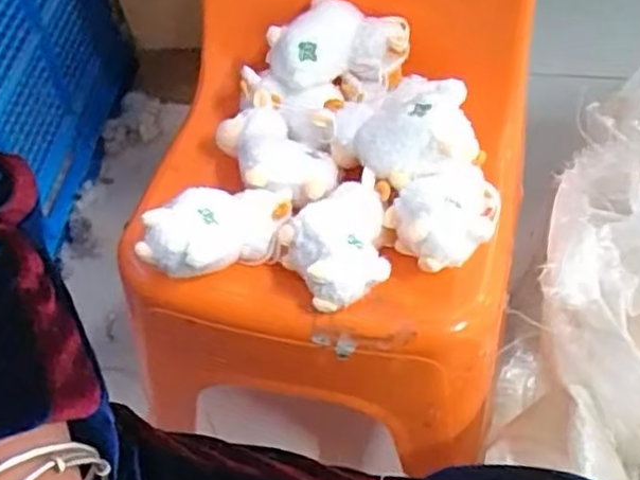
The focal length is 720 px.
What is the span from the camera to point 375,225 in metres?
0.57

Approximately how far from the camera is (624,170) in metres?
0.66

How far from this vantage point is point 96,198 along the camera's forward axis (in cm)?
100.3

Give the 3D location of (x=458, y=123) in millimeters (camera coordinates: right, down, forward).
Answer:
(112, -94, 581)

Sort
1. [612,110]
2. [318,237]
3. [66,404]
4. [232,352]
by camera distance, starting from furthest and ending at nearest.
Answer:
[612,110] → [232,352] → [318,237] → [66,404]

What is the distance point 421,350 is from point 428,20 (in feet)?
1.36

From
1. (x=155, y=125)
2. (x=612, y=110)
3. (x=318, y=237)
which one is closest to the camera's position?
(x=318, y=237)

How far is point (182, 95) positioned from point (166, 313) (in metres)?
0.72

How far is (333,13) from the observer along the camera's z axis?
650 millimetres

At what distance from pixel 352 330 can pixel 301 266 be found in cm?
6.3

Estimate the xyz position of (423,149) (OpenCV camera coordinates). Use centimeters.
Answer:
(8.2, -7.1, 56.9)

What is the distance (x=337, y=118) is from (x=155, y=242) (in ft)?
0.62

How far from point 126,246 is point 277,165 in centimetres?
14.3

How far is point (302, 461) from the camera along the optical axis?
0.40m

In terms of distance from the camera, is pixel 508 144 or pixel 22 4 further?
pixel 22 4

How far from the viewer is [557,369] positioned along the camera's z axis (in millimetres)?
570

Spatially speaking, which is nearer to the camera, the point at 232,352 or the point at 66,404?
the point at 66,404

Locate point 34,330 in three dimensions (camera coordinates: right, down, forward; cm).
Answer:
(-13.2, 4.2, 33.8)

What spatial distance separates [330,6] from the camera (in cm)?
65.3

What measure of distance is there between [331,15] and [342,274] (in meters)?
0.26

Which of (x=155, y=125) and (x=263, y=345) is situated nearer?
(x=263, y=345)

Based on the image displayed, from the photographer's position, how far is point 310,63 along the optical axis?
0.64 meters

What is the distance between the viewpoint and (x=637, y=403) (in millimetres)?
534
